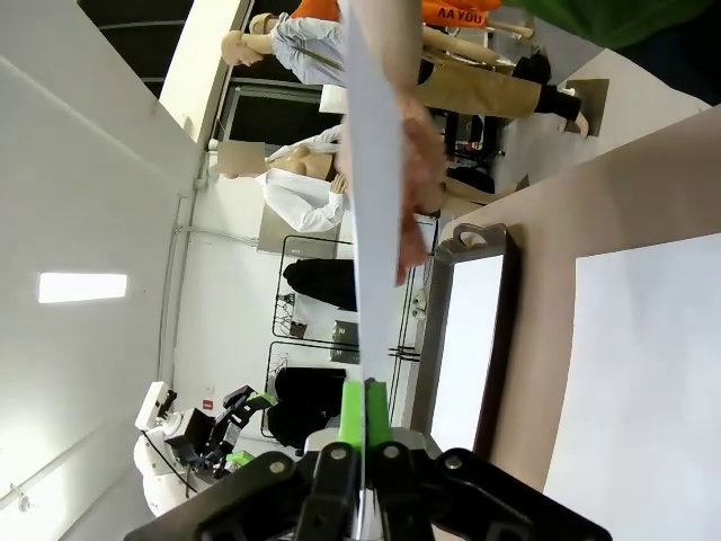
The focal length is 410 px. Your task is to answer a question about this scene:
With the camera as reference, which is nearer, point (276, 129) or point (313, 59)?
point (313, 59)

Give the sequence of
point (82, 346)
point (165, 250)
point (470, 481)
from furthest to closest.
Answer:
point (165, 250) → point (82, 346) → point (470, 481)

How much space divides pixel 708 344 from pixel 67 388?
3237mm

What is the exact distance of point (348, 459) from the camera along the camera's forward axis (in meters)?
0.103

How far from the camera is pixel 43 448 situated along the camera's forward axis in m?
1.953

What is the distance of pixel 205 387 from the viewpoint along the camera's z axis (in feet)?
14.325

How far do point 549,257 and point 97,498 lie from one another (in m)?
3.925

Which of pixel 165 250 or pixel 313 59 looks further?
pixel 165 250

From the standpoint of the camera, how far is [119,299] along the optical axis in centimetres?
304.6

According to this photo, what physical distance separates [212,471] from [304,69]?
1.711 m

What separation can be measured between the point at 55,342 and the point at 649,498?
2.984 m

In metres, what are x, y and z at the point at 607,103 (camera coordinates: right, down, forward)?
(1.058, -0.778, 1.387)

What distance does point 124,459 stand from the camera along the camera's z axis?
3.281 metres

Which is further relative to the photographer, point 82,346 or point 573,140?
point 82,346

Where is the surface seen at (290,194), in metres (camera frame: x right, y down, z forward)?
(-0.374, -0.468, 2.055)

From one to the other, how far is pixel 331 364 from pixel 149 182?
9.159 feet

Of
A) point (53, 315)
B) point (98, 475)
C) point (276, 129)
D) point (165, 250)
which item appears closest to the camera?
point (53, 315)

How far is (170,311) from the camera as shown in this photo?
162.84 inches

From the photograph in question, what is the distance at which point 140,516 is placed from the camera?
3542 mm

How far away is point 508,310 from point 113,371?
3.572 meters

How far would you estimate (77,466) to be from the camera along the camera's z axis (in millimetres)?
2393

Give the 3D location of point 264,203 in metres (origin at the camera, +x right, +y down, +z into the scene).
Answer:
(-1.120, -0.926, 4.487)

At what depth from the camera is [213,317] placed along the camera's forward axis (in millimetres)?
4397
